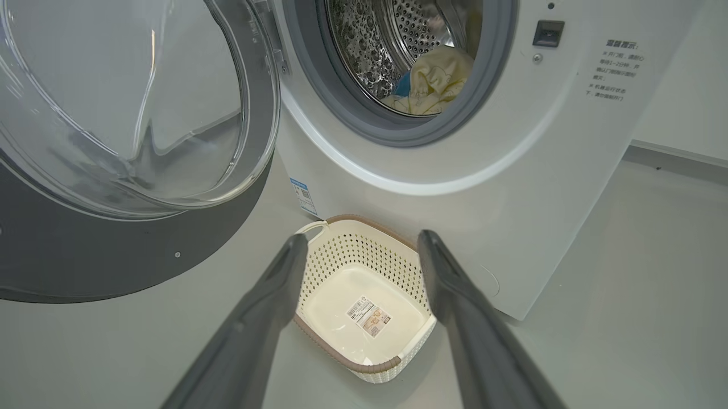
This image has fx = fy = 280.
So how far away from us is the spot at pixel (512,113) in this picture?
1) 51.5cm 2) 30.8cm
2) 30.8cm
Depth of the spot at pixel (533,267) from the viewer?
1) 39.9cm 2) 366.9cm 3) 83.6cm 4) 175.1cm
1) 39.9cm
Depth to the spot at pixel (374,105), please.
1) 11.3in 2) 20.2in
2) 20.2in
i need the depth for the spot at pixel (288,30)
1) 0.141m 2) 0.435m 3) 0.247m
2) 0.435m
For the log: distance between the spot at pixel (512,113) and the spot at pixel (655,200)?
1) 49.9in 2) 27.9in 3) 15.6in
2) 27.9in
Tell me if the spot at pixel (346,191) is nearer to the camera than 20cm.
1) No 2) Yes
1) No
